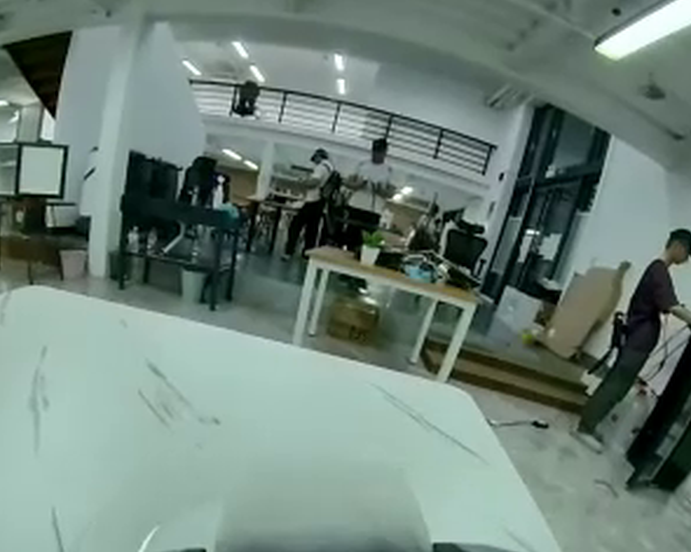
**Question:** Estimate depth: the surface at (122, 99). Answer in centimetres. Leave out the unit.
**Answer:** 304.5

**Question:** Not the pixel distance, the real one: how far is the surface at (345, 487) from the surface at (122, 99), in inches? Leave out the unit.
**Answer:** 159.9

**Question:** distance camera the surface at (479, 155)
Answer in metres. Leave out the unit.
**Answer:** 6.467

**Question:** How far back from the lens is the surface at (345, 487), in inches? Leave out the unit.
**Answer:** 3.7

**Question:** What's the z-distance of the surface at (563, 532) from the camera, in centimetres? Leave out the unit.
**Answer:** 123.2

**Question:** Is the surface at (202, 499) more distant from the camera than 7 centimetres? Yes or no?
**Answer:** Yes.

